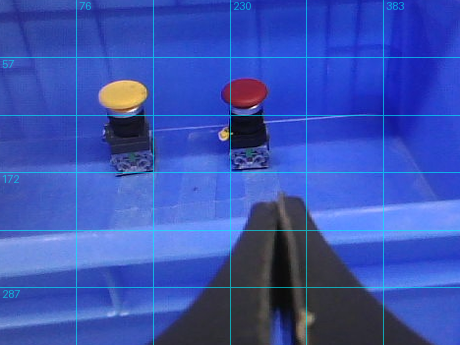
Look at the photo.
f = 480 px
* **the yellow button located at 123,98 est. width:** 38 millimetres.
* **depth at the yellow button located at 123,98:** 381 millimetres.
